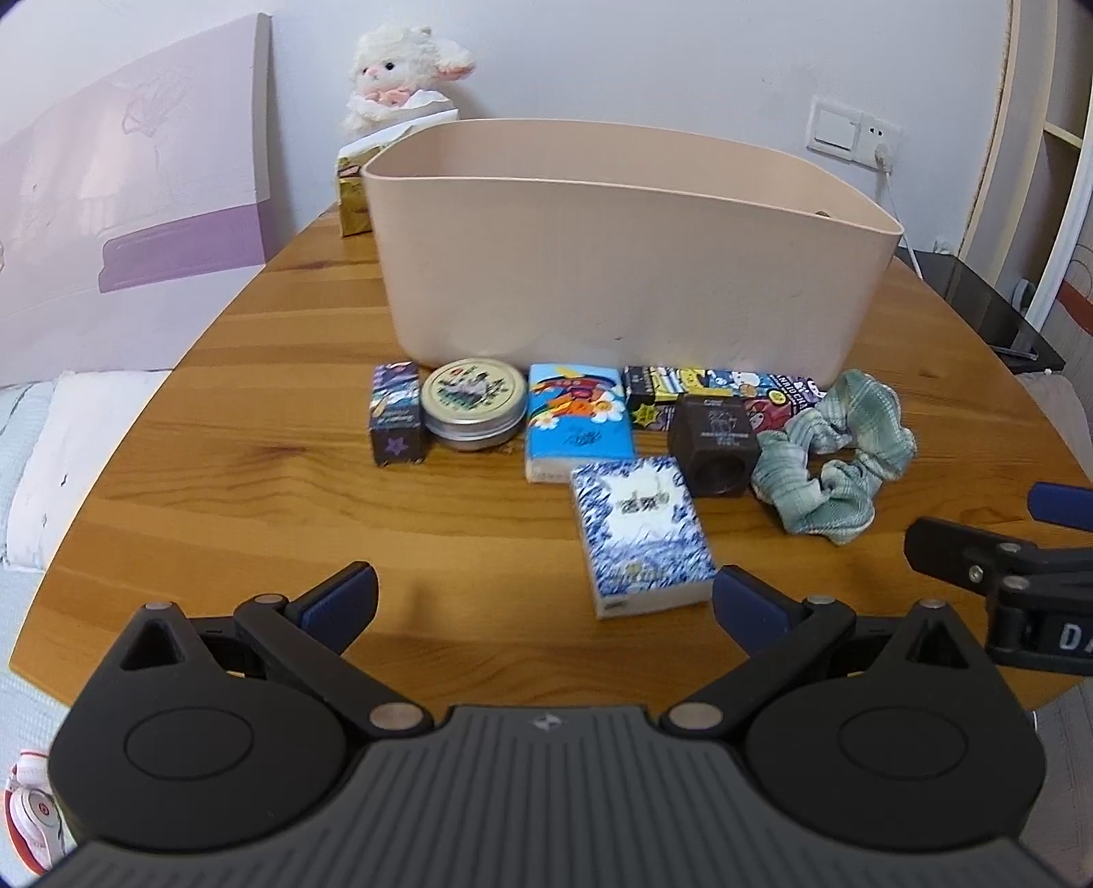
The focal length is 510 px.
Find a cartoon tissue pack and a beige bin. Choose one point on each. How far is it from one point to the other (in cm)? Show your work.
Cartoon tissue pack: at (577, 420), depth ≈ 22.8 cm
Beige bin: at (615, 273), depth ≈ 22.1 cm
Difference in the image plane ≈ 6.8 cm
Depth difference = 22.8 - 22.1 = 0.7 cm
Distance = √(difference in the image plane² + depth difference²) = √(6.8² + 0.7²) = 6.8 cm
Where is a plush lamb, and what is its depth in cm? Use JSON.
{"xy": [403, 68], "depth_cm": 44.9}
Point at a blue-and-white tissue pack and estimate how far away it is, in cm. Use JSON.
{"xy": [639, 536], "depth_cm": 18.3}
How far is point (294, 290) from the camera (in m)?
0.369
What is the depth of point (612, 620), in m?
0.181
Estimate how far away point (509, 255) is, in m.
0.219
